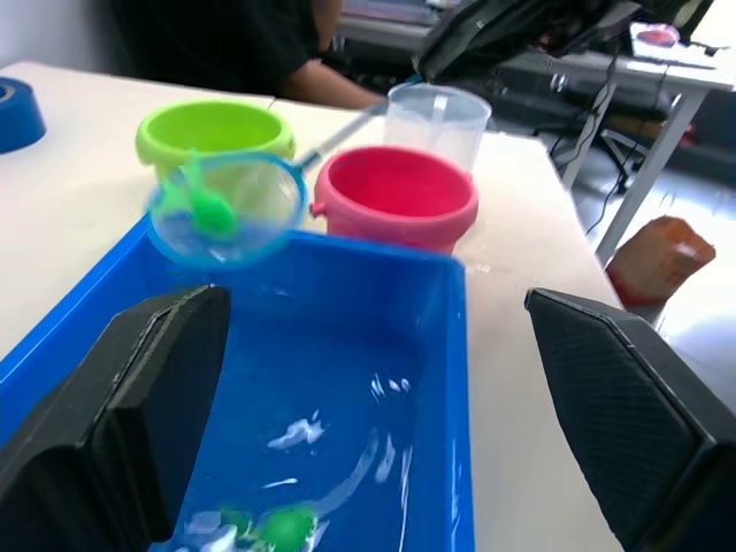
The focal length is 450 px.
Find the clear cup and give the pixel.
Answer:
(437, 114)

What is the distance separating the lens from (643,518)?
2.50 inches

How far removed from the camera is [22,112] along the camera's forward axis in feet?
1.535

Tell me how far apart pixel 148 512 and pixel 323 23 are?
3.470ft

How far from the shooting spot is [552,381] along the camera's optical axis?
9.1 centimetres

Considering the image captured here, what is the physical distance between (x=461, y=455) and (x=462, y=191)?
18.6 cm

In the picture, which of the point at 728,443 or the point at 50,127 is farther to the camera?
the point at 50,127

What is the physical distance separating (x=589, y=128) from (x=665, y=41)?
2.189ft

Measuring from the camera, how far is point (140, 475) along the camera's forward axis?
0.062 m

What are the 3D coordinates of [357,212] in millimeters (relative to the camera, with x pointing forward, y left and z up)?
(267, 5, 39)

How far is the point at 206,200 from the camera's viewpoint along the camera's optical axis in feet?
0.688

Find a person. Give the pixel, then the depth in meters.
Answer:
(309, 79), 0.841 meters

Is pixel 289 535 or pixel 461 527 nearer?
pixel 461 527

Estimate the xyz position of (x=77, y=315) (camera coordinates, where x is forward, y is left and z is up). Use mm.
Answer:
(204, 131, -17)

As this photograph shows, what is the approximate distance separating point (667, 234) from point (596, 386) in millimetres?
1540

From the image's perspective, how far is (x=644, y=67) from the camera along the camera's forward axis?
38.59 inches

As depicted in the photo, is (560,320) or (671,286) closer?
(560,320)

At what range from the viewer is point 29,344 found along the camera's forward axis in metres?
0.181

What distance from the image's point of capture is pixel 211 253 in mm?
215
